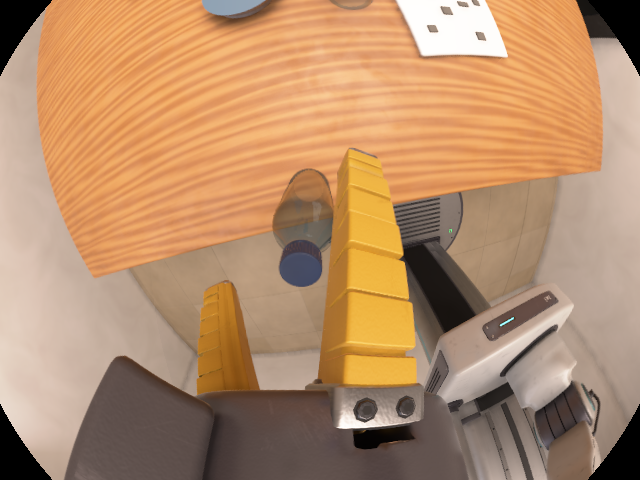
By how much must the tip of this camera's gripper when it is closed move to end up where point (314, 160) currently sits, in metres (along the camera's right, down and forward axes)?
(-0.006, -0.143, 0.178)

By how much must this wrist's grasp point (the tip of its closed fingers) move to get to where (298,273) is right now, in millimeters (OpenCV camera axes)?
(-12, 3, 7)

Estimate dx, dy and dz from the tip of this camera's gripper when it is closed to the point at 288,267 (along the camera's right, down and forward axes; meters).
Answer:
(-0.019, -0.002, 0.004)

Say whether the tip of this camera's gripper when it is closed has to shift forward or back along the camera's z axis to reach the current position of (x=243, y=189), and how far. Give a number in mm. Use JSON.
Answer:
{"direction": "forward", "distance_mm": 197}

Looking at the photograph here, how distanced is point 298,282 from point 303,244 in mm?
27

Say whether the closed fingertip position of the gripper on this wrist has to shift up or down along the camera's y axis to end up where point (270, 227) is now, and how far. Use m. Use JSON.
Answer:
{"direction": "up", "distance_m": 0.042}

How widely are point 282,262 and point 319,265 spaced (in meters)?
0.03

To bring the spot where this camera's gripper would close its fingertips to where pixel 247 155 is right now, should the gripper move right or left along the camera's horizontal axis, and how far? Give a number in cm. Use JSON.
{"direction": "left", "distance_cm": 11.2}

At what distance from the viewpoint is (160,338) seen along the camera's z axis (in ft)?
4.73

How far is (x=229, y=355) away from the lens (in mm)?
83

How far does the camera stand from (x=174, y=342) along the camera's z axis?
5.242ft

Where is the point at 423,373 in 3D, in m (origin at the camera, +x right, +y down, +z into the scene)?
(0.759, 0.979, 1.253)

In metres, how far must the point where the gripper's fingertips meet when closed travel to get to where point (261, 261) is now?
1.19

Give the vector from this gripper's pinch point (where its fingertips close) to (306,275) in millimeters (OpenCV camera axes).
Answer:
(-7, 4, 8)

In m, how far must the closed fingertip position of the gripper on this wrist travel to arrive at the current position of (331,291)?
0.08

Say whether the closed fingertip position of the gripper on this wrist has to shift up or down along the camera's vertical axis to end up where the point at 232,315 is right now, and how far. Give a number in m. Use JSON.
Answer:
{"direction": "down", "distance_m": 0.021}

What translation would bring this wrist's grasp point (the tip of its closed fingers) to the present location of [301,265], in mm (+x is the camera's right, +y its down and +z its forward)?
(-10, -3, 4)

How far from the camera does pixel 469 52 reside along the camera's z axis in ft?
0.67

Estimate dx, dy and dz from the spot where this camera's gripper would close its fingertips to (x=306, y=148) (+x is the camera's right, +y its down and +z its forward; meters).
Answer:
(-0.018, -0.159, 0.169)

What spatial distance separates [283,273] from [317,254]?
0.088 feet
